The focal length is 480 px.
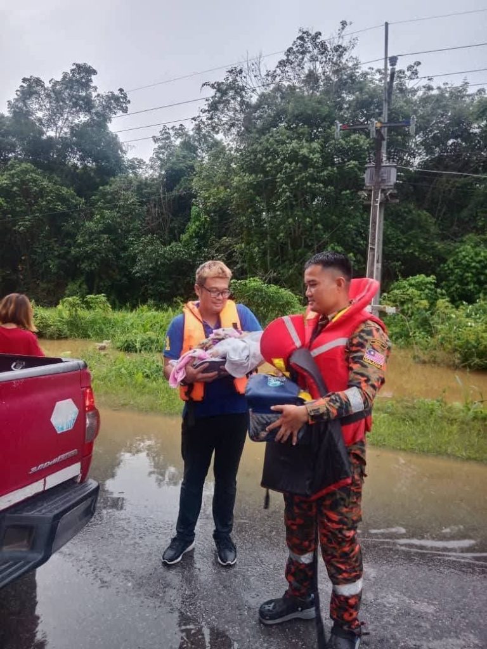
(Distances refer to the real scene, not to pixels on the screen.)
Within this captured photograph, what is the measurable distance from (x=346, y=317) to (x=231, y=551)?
5.65ft

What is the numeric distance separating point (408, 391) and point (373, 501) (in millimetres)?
5439

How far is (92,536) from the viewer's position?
325cm

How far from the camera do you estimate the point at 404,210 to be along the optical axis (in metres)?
18.6

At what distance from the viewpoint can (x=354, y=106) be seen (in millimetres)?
17641

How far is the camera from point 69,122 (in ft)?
83.3

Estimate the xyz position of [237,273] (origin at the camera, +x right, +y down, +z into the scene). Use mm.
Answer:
(-258, -2187, 20547)

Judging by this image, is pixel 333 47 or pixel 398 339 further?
pixel 333 47

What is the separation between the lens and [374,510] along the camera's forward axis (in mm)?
3719

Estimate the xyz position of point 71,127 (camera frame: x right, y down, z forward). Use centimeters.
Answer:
(-908, -1042, 2530)

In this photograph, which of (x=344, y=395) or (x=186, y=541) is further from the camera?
(x=186, y=541)

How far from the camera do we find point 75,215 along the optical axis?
2391cm

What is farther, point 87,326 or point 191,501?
point 87,326

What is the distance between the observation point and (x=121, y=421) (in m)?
6.11

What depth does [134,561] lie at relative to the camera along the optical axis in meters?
2.93

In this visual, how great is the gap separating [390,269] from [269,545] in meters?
17.2

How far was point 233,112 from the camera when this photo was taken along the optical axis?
19391mm

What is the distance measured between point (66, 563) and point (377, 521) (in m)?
2.15

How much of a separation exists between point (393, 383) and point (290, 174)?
30.7ft

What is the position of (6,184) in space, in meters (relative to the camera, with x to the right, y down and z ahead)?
(-11.29, -6.70, 22.86)

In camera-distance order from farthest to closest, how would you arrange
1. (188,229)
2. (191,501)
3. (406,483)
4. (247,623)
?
(188,229), (406,483), (191,501), (247,623)

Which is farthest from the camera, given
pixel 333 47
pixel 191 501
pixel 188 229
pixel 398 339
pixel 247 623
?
pixel 188 229

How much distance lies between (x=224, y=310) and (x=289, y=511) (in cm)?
122
